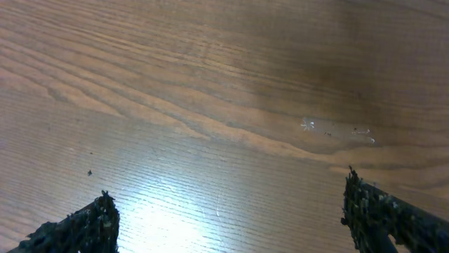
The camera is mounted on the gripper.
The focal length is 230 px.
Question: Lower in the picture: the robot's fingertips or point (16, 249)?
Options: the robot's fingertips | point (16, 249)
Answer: point (16, 249)

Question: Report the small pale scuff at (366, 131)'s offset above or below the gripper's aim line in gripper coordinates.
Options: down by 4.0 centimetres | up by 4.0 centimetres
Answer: down by 4.0 centimetres

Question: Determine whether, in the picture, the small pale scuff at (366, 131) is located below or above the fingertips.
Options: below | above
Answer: above

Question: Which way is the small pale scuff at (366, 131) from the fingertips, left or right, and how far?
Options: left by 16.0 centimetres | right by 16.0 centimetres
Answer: right by 16.0 centimetres

